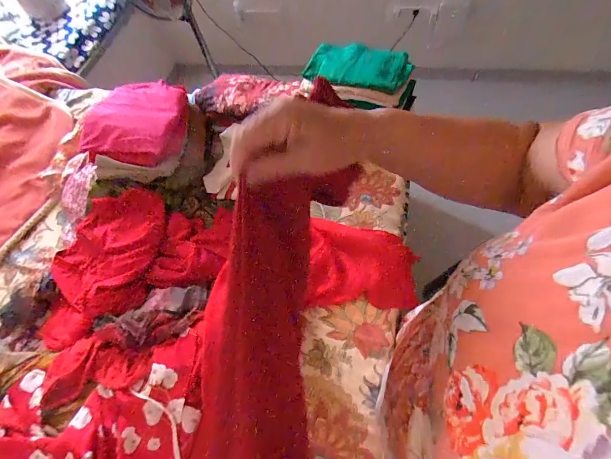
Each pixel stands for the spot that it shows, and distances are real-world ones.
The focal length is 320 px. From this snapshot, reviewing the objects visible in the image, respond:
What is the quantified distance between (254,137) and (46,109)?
1.207 meters

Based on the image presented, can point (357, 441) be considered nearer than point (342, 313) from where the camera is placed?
Yes

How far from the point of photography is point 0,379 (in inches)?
26.64

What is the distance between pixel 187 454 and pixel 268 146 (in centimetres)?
59.3

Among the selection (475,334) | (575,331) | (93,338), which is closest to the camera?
(575,331)

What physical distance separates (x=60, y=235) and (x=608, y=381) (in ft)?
3.653

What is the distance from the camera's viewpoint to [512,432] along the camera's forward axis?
0.180 metres

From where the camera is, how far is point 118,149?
0.772m

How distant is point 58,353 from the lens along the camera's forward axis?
688 millimetres

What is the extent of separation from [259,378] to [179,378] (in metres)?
0.152

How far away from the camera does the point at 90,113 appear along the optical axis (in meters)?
0.784

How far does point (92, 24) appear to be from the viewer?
1342 millimetres

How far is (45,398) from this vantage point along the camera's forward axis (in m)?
0.627

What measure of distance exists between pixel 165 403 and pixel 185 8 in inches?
57.05

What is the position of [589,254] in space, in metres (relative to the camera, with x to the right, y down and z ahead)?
(0.165, 0.014, 0.185)

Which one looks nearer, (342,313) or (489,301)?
(489,301)

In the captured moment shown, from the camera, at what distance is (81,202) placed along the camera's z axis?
2.631 feet

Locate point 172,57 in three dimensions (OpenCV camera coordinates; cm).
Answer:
(-67.0, -86.6, 159.8)

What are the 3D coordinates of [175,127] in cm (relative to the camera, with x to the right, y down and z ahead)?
(-33.4, -26.3, 81.8)

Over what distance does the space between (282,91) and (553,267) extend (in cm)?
81.6

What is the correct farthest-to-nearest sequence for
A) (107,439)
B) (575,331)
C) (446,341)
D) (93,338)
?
(93,338) > (107,439) > (446,341) > (575,331)

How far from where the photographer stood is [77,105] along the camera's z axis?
110.6cm

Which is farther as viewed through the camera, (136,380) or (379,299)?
(379,299)
